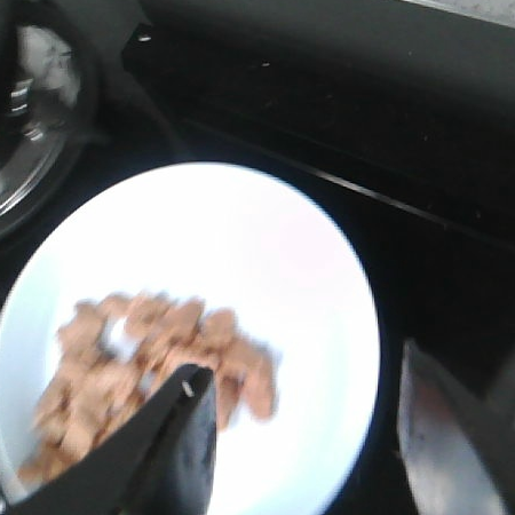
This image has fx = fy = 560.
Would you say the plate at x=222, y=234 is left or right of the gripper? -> left
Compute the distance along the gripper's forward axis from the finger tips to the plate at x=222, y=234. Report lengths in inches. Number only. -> 6.9
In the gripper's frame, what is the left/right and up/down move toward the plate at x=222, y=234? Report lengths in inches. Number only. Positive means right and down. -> [-1.6, 1.0]
